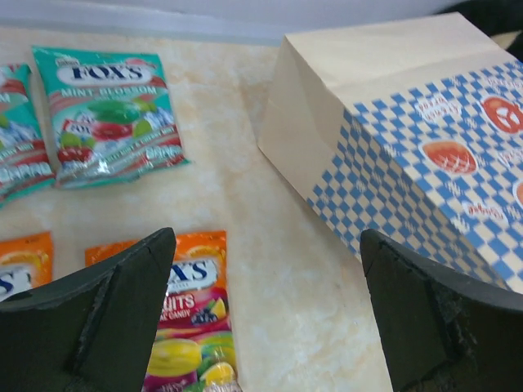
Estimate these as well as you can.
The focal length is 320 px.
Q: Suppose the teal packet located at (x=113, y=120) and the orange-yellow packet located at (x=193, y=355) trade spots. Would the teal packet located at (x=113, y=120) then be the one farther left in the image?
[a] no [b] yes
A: [a] no
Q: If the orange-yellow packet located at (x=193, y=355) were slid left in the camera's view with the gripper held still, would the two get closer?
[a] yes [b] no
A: [b] no
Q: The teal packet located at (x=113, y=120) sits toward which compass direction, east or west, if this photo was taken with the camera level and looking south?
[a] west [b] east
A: [b] east
